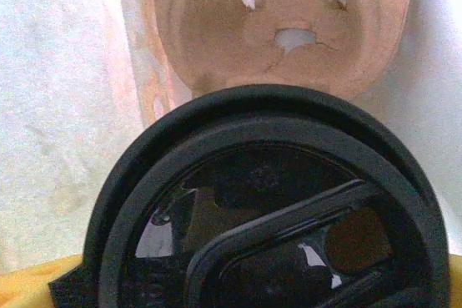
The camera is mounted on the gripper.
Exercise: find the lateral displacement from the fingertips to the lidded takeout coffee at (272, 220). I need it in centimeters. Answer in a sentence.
The off-center distance of the lidded takeout coffee at (272, 220) from the gripper centerline is 0.2 cm to the right.
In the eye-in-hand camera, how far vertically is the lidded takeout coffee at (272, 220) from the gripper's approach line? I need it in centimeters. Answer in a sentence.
In gripper coordinates, the vertical delta from the gripper's pointing axis to the lidded takeout coffee at (272, 220) is 2.4 cm up.
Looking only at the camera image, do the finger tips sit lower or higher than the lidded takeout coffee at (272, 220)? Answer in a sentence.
In the camera image, the finger tips appear lower than the lidded takeout coffee at (272, 220).
